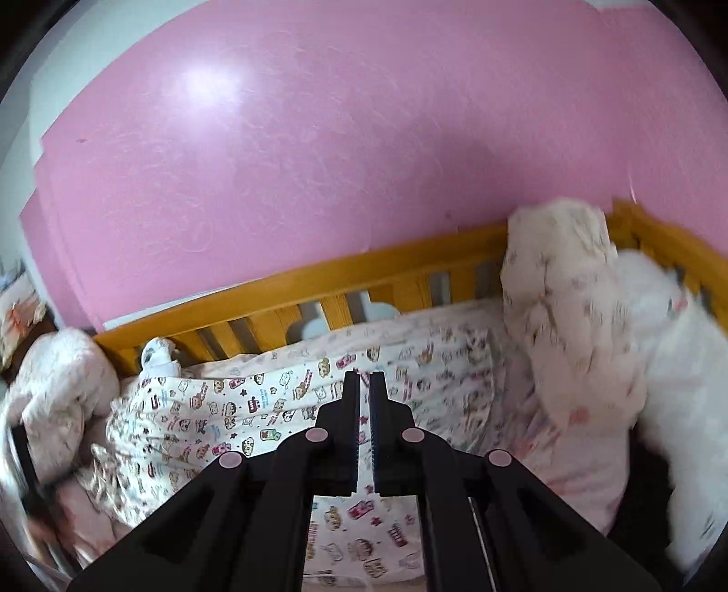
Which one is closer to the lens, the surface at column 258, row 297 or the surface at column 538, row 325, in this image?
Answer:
The surface at column 538, row 325.
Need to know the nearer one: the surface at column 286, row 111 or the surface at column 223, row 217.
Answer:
The surface at column 286, row 111.
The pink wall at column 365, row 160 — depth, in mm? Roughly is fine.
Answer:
435 mm.
